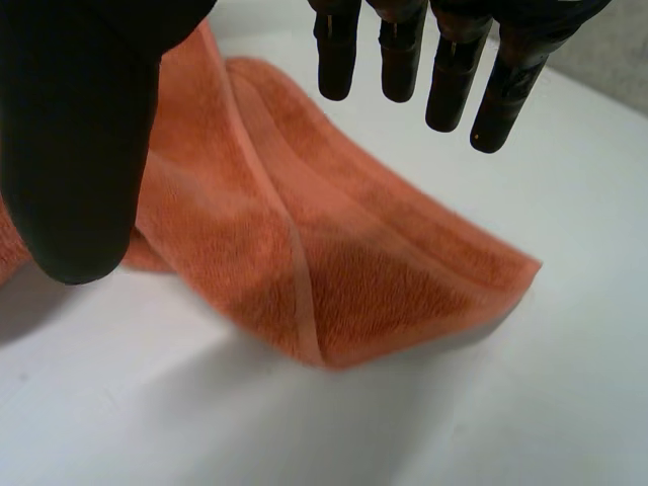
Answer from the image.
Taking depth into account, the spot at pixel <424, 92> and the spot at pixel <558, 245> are 8.7 inches apart.
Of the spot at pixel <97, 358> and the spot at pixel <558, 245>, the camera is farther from the spot at pixel <558, 245>.
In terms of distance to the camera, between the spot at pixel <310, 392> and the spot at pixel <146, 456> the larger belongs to the spot at pixel <310, 392>.
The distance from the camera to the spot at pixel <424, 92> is 16.8 inches.
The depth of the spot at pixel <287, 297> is 8.2 inches.
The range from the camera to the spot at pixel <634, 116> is 21.2 inches.
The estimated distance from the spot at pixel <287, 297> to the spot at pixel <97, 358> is 3.6 inches.
